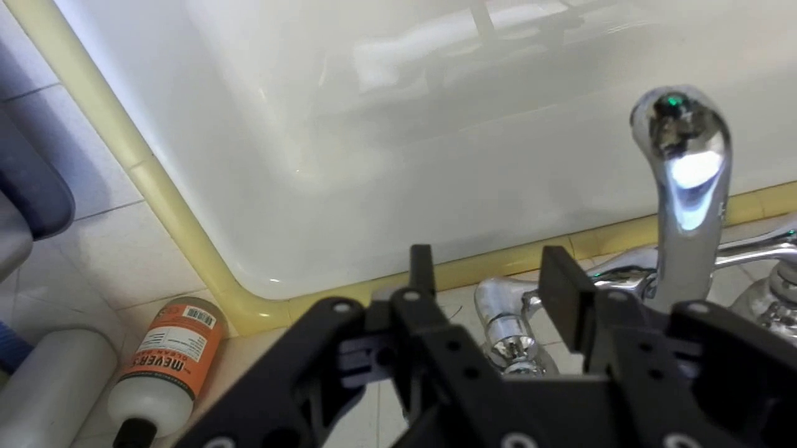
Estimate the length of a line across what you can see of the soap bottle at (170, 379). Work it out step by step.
Actual size ≈ 6.5 cm
Edge pixels: (130, 359), (198, 393)
Size in the image = √((198 - 130)² + (393 - 359)²) = 76 px
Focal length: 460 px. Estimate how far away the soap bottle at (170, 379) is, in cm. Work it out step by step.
Distance from the camera = focal length · actual size / size in the image = 460 · 6.5 / 76 = 39.3 cm
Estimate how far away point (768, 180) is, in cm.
43.3
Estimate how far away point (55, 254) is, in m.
0.439
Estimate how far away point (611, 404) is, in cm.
8.8
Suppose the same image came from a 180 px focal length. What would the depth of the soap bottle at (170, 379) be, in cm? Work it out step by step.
Distance from the camera = focal length · actual size / size in the image = 180 · 6.5 / 76 = 15.4 cm
